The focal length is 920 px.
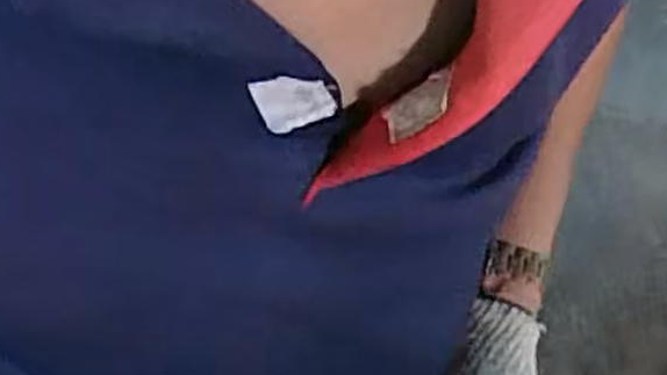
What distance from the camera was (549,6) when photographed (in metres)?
0.230

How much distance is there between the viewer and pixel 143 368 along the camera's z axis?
397 mm

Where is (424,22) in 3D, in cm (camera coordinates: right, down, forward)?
(2.6, -4.7, 26.4)

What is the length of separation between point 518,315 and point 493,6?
0.842 ft

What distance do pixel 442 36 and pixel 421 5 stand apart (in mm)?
14

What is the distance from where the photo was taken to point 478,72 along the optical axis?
0.244 m

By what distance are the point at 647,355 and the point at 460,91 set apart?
1.424 metres

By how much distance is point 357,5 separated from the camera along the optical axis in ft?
0.817

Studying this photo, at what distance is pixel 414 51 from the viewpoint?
0.887 ft

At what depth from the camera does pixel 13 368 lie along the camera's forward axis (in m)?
0.391

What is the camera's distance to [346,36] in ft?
0.837

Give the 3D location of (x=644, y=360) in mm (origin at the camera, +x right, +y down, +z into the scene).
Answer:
(539, 300, 1536)

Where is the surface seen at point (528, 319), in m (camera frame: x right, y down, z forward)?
(0.100, 0.068, 0.463)

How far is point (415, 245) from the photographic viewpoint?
362 mm

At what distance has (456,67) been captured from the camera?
0.830 ft
